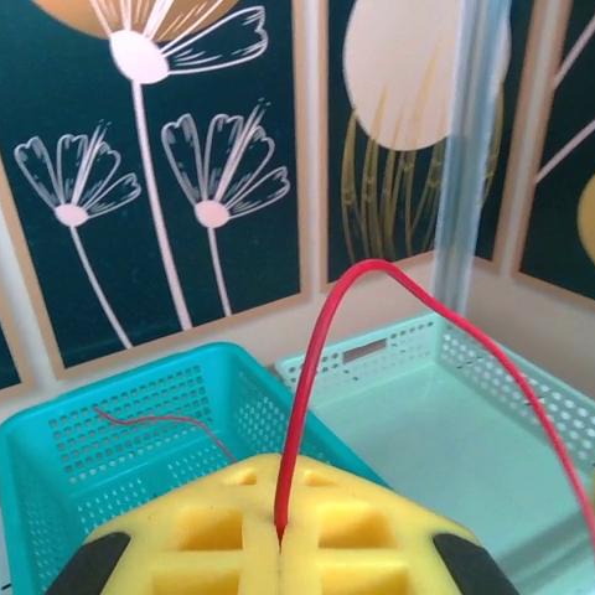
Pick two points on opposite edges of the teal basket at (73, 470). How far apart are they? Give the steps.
True span ≈ 26.6 cm
Edges: (3, 519), (261, 365)
Span in pixels = √((261 − 3)² + (519 − 365)²) = 300 px
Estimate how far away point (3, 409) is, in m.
0.512
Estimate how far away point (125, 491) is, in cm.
51.6
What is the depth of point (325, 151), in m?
0.595
